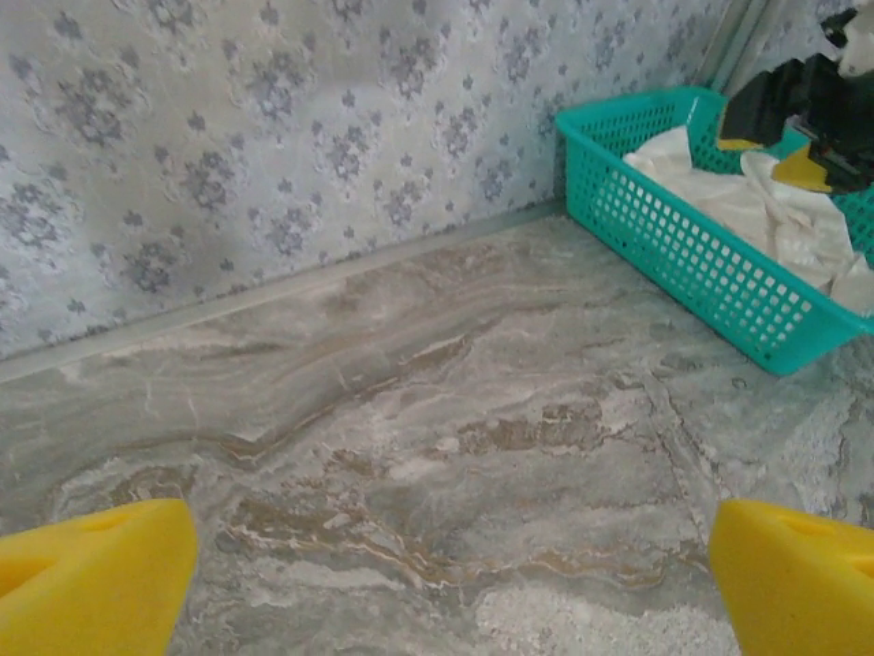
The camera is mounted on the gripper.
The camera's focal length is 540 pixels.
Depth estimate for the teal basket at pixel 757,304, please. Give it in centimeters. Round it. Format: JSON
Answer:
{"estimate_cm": 44}
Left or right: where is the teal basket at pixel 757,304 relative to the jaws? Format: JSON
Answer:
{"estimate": "right"}
